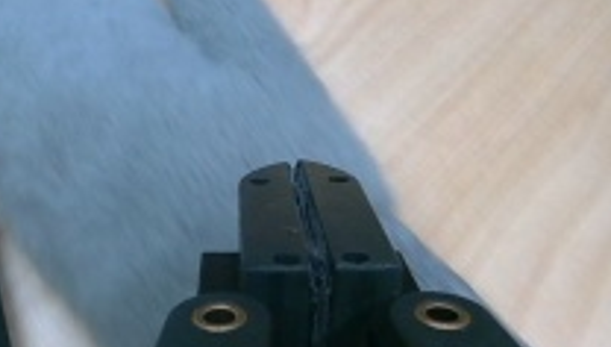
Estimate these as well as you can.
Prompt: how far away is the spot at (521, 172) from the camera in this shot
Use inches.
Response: approx. 7.9 inches

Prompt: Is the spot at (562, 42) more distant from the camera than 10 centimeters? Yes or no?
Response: yes

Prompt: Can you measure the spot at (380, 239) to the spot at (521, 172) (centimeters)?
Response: approx. 12.2 centimeters

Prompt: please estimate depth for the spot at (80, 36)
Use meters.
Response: approx. 0.191 meters

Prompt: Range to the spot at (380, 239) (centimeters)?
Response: approx. 9.2 centimeters

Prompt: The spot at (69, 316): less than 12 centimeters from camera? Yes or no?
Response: no

